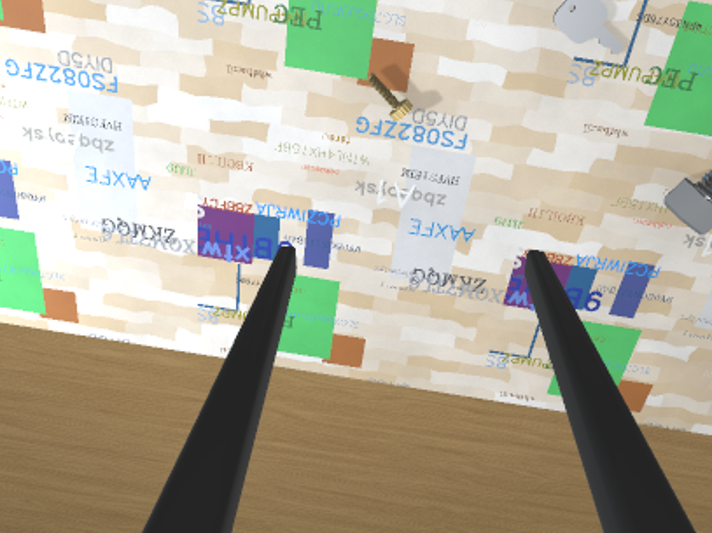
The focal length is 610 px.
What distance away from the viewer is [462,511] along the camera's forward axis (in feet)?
5.229

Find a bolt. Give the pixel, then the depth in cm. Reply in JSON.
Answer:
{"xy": [390, 98], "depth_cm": 35.4}

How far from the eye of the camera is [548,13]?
0.327m

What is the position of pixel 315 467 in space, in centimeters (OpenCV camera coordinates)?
(-9.6, 49.4, 156.5)

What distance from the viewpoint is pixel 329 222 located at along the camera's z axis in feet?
1.357

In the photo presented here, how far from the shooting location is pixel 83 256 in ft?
1.478

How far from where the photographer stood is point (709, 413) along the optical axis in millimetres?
464

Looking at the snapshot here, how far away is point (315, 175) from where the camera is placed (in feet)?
1.300

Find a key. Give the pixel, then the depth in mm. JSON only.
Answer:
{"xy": [585, 20], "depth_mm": 324}

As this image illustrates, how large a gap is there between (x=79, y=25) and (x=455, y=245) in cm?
26.9

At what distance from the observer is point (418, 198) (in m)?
0.396

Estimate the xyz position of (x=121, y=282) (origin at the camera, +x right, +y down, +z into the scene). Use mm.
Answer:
(-170, 10, 459)

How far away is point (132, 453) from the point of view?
1608mm
